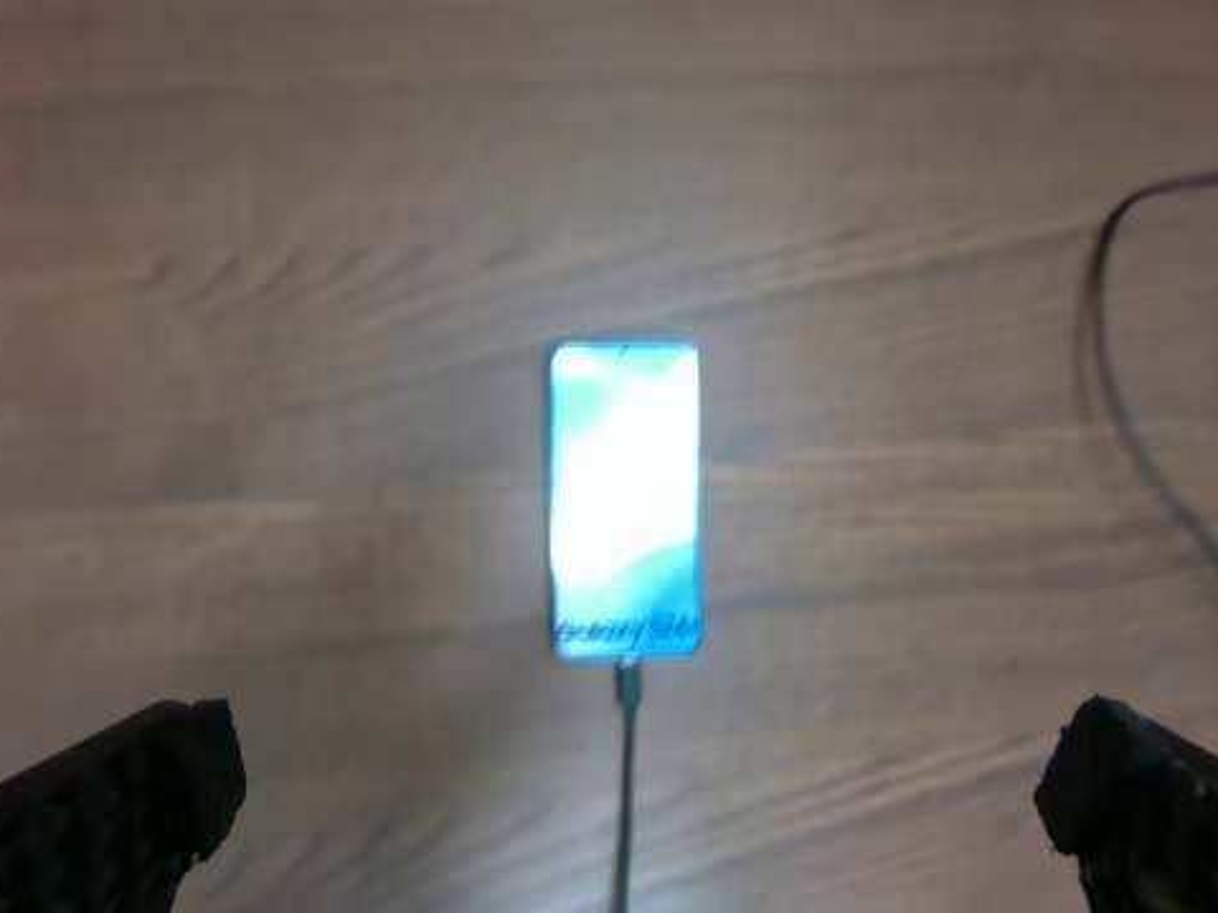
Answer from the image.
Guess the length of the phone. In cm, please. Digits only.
16.0
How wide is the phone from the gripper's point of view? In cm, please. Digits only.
7.5
